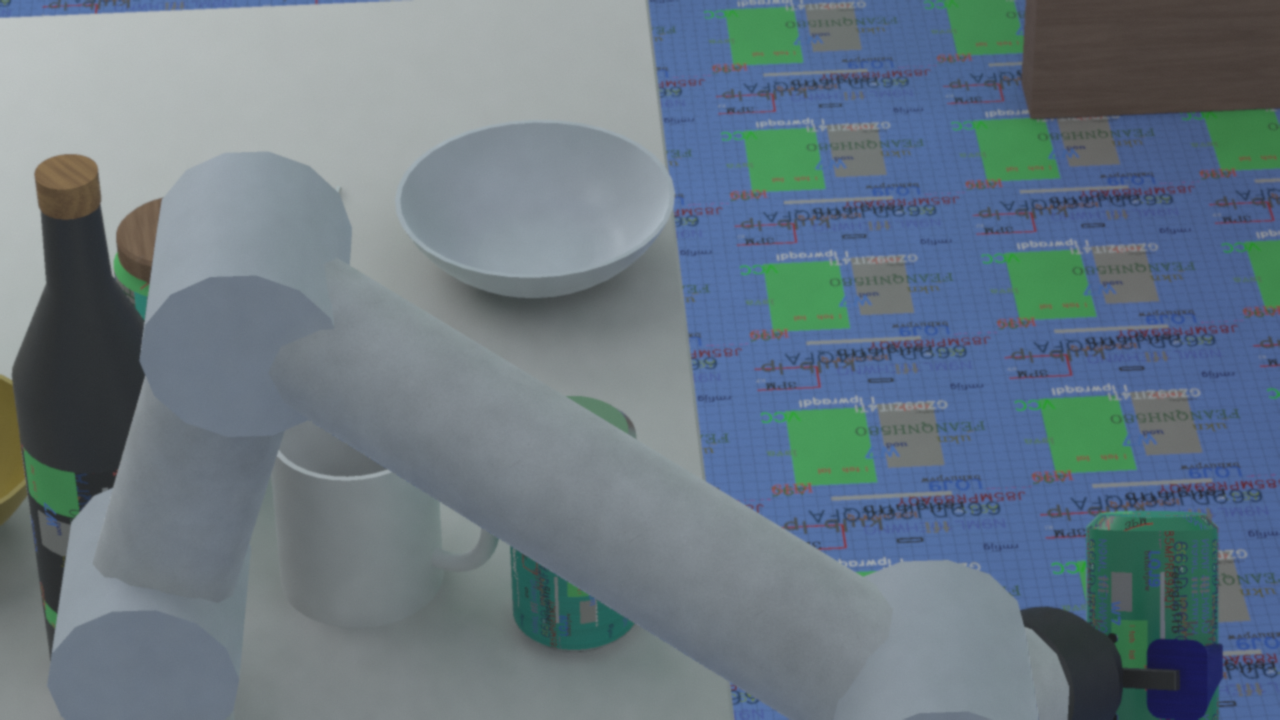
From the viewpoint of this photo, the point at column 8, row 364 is 7.3 ft away.
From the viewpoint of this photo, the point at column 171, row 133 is 8.0 ft away.
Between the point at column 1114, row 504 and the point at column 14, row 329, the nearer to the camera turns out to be the point at column 14, row 329.
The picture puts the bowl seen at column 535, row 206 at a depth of 7.7 ft.
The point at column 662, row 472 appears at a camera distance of 5.4 ft.
